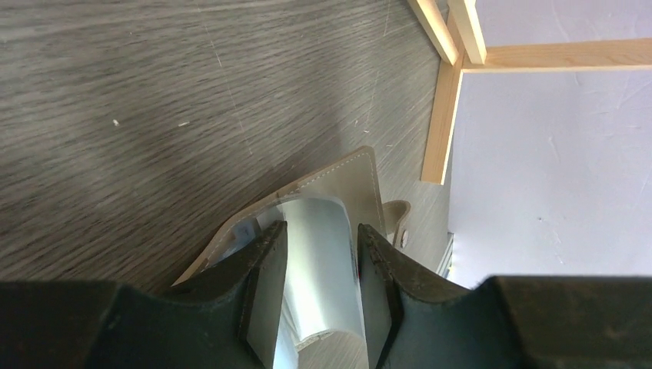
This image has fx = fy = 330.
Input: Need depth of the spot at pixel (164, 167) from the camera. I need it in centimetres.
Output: 10.7 cm from the camera.
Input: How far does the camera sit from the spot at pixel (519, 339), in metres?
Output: Depth: 0.031 m.
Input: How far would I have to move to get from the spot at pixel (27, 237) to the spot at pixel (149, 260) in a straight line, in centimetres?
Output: Around 3.4 cm.
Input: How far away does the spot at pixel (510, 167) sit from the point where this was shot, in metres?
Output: It's roughly 0.500 m from the lens.
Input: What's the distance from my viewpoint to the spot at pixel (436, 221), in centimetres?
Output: 47.6 cm.
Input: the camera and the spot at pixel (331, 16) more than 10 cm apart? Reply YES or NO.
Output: YES
